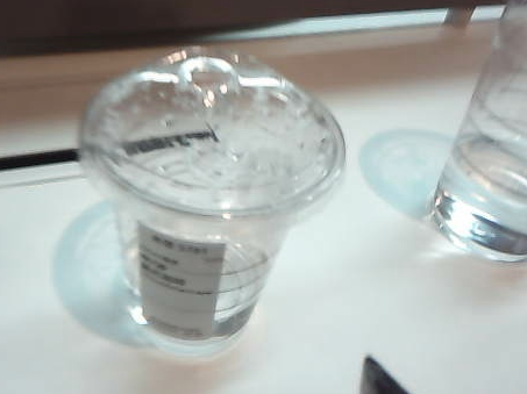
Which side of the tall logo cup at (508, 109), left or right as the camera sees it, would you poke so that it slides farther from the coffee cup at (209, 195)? left
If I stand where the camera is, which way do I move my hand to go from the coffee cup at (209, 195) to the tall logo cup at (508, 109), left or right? right
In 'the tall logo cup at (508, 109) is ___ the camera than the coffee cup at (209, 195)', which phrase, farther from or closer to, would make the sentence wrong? closer to
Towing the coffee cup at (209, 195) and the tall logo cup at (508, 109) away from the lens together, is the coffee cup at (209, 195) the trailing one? yes
